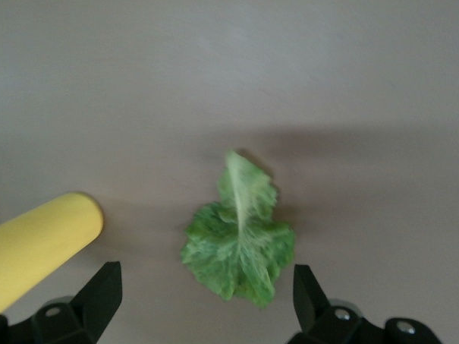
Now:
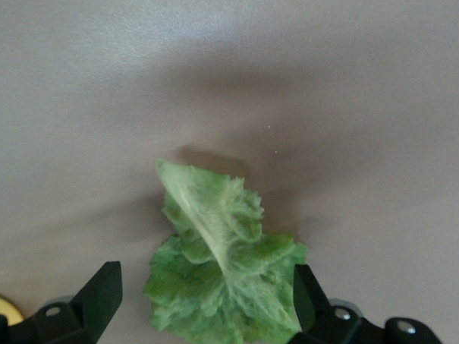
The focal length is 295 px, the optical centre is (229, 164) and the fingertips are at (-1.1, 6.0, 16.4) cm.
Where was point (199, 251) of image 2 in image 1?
[228, 214]
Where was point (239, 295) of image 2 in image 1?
[243, 253]
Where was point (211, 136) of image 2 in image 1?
[259, 147]
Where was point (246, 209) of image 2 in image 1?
[265, 196]
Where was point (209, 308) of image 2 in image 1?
[221, 254]
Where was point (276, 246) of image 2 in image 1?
[276, 227]
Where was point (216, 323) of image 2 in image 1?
[220, 271]
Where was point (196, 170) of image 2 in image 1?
[246, 161]
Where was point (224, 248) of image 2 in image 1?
[245, 216]
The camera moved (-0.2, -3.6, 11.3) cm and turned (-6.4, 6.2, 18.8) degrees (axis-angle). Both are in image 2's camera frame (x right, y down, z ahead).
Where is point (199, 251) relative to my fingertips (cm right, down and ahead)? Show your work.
In image 1: (228, 214)
Lens distortion: small
With the camera's turn undone = (228, 214) rotated by (6.4, -6.2, -18.8) degrees = (207, 184)
Disparity in y = 184 - 251 = -67 px
Pixels from centre = 184 - 164 = 20 px
Depth = (focal length * move down - pixels from centre * move ahead) / disparity = (295 * (-3.6) - 20 * 11.3) / (-67) = (-1062 - 226) / (-67) = -1288 / (-67) = 19.2 cm
Right of the camera = (x - centre x) * depth / focal length = (199 - 229) * 19.2 / 295 = -2.0 cm
Down from the camera = (y - centre y) * depth / focal length = (251 - 164) * 19.2 / 295 = 5.7 cm
From the fingertips = (right, down, depth) - fingertips = (-2.0, 5.7, 19.2) - (-1.1, 6.0, 16.4) = (-0.9, -0.3, 2.8) cm
If I closed now, would that point be between the fingertips? no
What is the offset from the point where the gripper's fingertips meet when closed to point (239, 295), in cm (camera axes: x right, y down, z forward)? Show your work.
In image 1: (243, 253)
Lens distortion: small
With the camera's turn undone = (243, 253) rotated by (6.4, -6.2, -18.8) degrees = (233, 215)
Disparity in y = 215 - 295 = -80 px
Pixels from centre = 215 - 164 = 51 px
Depth = (focal length * move down - pixels from centre * move ahead) / disparity = (295 * (-3.6) - 51 * 11.3) / (-80) = (-1062 - 576.3) / (-80) = -1638.3 / (-80) = 20.5 cm
Right of the camera = (x - centre x) * depth / focal length = (239 - 229) * 20.5 / 295 = 0.7 cm
Down from the camera = (y - centre y) * depth / focal length = (295 - 164) * 20.5 / 295 = 9.1 cm
From the fingertips = (right, down, depth) - fingertips = (0.7, 9.1, 20.5) - (-1.1, 6.0, 16.4) = (1.8, 3.1, 4.1) cm
If I closed now, would that point be between the fingertips? no
